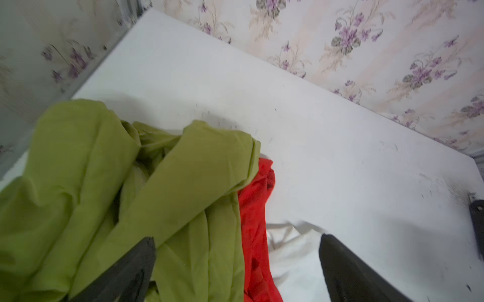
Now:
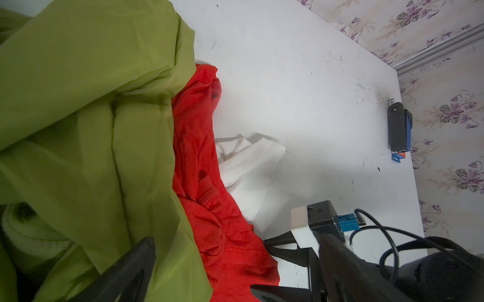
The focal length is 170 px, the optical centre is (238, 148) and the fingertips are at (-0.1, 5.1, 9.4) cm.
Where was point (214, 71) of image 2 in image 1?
[270, 164]
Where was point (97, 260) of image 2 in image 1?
out of view
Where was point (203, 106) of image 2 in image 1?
[259, 197]
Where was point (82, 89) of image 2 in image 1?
[195, 205]
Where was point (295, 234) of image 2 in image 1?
out of view
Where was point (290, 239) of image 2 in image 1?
out of view
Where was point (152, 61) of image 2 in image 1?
[236, 179]
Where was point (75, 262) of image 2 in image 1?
out of view
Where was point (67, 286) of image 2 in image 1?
out of view
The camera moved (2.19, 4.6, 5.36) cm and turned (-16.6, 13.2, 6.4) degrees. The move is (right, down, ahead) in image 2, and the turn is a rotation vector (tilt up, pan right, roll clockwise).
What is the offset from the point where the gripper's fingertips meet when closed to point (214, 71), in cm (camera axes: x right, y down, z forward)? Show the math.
Match in image 1: (270, 164)
Lens distortion: small, but non-square pixels can throw off triangulation
Depth by eye ≈ 27.3 cm
Right of the camera ≈ -3.9 cm
Down from the camera ≈ -11.7 cm
From the fingertips = (right, down, depth) − fingertips = (-3.9, -11.7, 27.3) − (-0.1, 5.1, 9.4) = (-3.8, -16.8, 17.9) cm
Is that point where the fingertips would close? no
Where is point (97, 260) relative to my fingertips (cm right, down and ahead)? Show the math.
Match in image 1: out of view, so can't triangulate
Depth by eye ≈ 10.0 cm
Right of the camera ≈ -8.3 cm
Down from the camera ≈ 6.2 cm
From the fingertips = (right, down, depth) − fingertips = (-8.3, 6.2, 10.0) − (-0.1, 5.1, 9.4) = (-8.2, 1.1, 0.6) cm
Is that point where the fingertips would close? no
